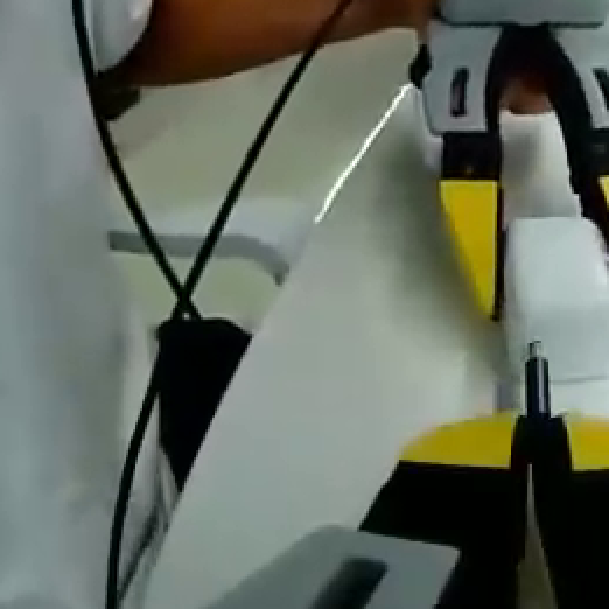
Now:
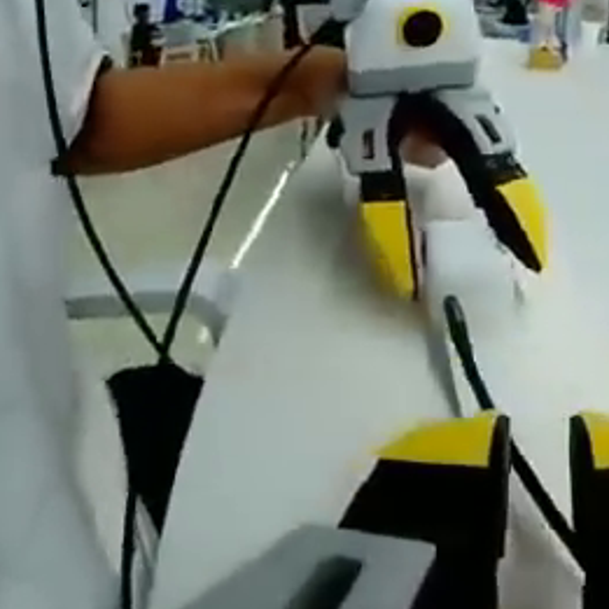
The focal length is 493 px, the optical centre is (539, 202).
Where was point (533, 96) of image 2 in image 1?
out of view
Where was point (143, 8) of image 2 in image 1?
out of view
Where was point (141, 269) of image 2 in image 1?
[205, 205]
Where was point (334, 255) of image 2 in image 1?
[408, 227]
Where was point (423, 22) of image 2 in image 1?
out of view
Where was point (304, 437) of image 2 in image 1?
[320, 493]
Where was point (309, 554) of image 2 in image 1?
on the gripper
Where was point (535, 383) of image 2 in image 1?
out of view
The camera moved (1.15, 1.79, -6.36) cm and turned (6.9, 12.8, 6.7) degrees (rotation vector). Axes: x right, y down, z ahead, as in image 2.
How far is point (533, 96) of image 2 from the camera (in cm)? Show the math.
In image 1: out of view, so can't triangulate
Estimated depth ≈ 74.5 cm
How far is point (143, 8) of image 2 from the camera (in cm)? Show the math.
In image 1: out of view, so can't triangulate
Estimated depth ≈ 425.8 cm
